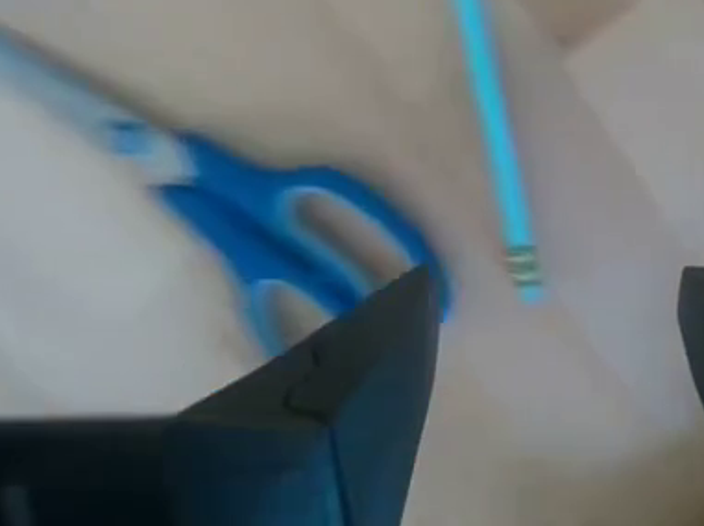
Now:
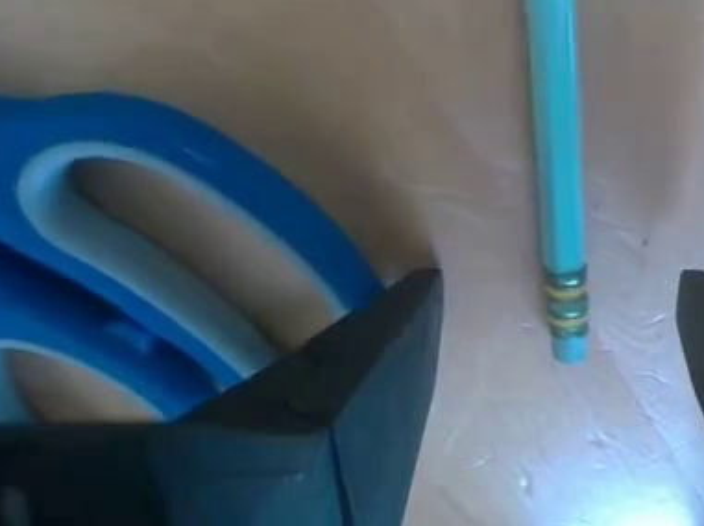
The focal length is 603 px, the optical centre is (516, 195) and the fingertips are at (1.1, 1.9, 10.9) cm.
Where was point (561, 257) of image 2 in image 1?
[511, 237]
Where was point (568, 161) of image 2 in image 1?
[514, 189]
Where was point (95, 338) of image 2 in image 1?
[309, 280]
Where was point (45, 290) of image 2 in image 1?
[279, 259]
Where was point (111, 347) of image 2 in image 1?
[316, 285]
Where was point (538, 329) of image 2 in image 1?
[509, 282]
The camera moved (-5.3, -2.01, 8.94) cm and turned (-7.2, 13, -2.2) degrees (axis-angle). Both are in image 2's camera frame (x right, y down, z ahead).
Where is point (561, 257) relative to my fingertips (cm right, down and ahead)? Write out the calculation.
Same point in image 1: (511, 237)
Lens distortion: small
Corrected for the turn = (511, 237) rotated by (7.2, -13, 2.2) degrees = (371, 158)
Parallax in x = 371 - 561 = -190 px
Pixels from centre = 371 - 516 = -145 px
Depth = (focal length * move right - pixels from centre * move ahead) / parallax = (603 * (-5.3) - (-145) * 8.94) / (-190) = (-3195.9 - (-1296.3)) / (-190) = -1899.6 / (-190) = 10.0 cm
Right of the camera = (x - centre x) * depth / focal length = (561 - 516) * 10.0 / 603 = 0.7 cm
Down from the camera = (y - centre y) * depth / focal length = (257 - 195) * 10.0 / 603 = 1.0 cm
From the fingertips = (right, down, depth) - fingertips = (0.7, 1.0, 10.0) - (1.1, 1.9, 10.9) = (-0.4, -0.9, -0.9) cm
Between the fingers? maybe
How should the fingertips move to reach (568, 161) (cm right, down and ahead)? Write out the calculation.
Same point in image 1: (514, 189)
Lens distortion: small
Corrected for the turn = (514, 189) rotated by (7.2, -13, 2.2) degrees = (376, 108)
Parallax in x = 376 - 568 = -192 px
Pixels from centre = 376 - 516 = -140 px
Depth = (focal length * move right - pixels from centre * move ahead) / parallax = (603 * (-5.3) - (-140) * 8.94) / (-192) = (-3195.9 - (-1251.6)) / (-192) = -1944.3 / (-192) = 10.1 cm
Right of the camera = (x - centre x) * depth / focal length = (568 - 516) * 10.1 / 603 = 0.9 cm
Down from the camera = (y - centre y) * depth / focal length = (161 - 195) * 10.1 / 603 = -0.6 cm
From the fingertips = (right, down, depth) - fingertips = (0.9, -0.6, 10.1) - (1.1, 1.9, 10.9) = (-0.2, -2.5, -0.8) cm
Between the fingers? no
